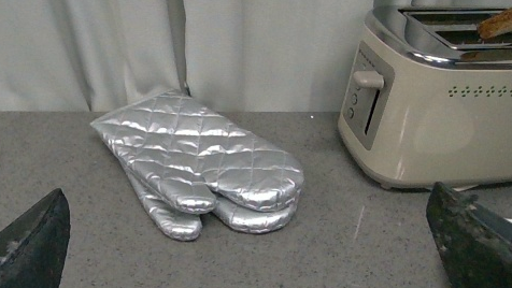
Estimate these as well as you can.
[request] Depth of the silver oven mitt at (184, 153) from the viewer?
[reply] 0.540 m
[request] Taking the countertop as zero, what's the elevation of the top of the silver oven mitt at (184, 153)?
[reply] 0.049 m
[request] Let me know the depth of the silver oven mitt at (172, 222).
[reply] 0.457 m
